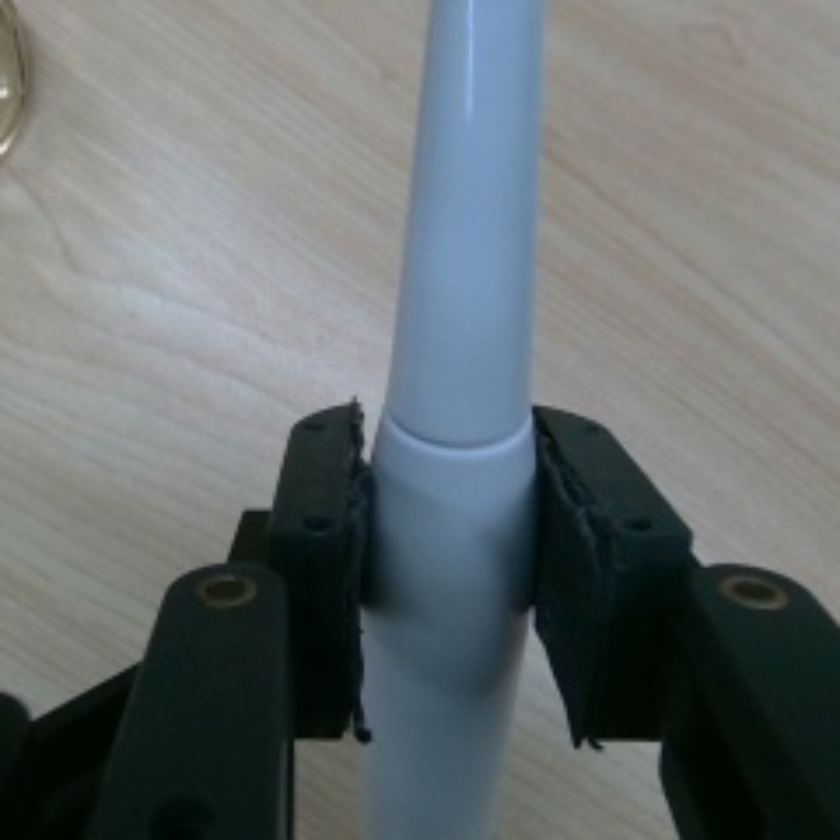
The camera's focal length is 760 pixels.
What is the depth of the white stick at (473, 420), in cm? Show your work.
Actual size ≈ 1.6 cm
Endpoints: (388, 415), (531, 424)
Size in pixels = √((531 - 388)² + (424 - 415)²) = 143 px
Depth = focal length × actual size / size in pixels = 760 × 1.6 / 143 = 8.5 cm
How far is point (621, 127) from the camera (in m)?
0.22
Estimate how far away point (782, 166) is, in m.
0.22
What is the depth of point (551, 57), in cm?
22.3
